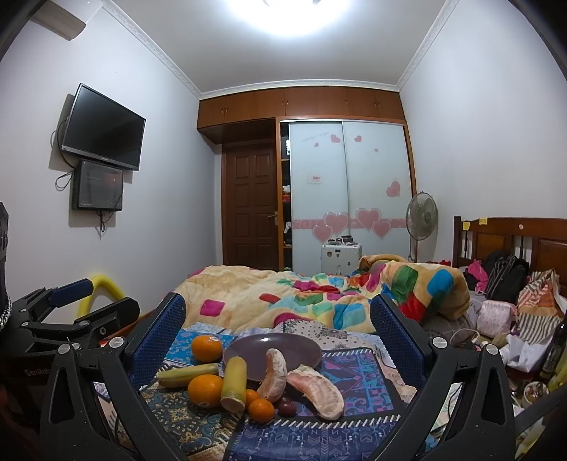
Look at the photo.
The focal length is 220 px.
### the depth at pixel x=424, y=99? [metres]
1.48 m.

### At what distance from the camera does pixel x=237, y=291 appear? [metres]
0.94 m.

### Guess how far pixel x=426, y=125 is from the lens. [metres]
1.60 m.

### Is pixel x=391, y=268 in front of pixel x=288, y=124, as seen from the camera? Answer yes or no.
Yes.

